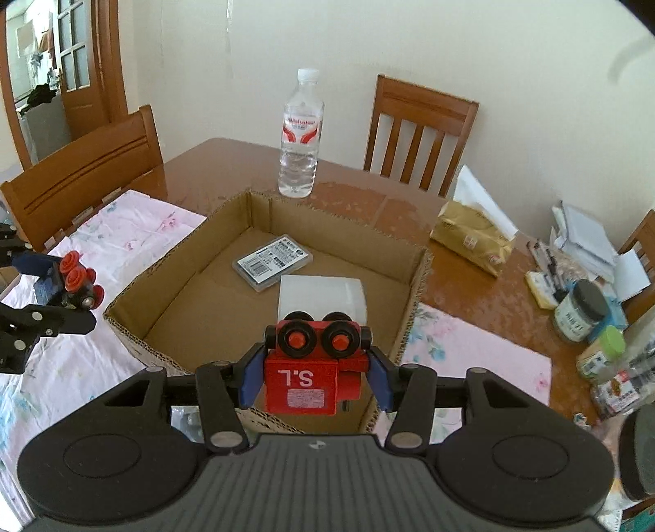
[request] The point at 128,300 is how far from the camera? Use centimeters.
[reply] It's 25.6 cm away.
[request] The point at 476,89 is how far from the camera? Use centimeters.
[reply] It's 83.8 cm away.
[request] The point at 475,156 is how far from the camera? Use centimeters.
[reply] It's 101.1 cm away.
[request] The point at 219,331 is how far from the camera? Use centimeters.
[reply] It's 30.6 cm away.
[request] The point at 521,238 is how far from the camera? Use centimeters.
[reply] It's 51.1 cm away.
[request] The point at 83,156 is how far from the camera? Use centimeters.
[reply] It's 45.5 cm away.
